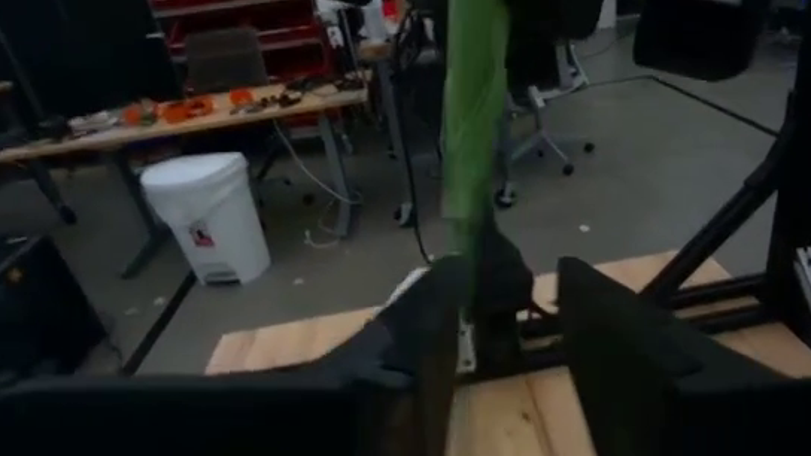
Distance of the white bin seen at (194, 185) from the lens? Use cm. 212.7 centimetres
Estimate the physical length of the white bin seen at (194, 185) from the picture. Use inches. 24.9 inches
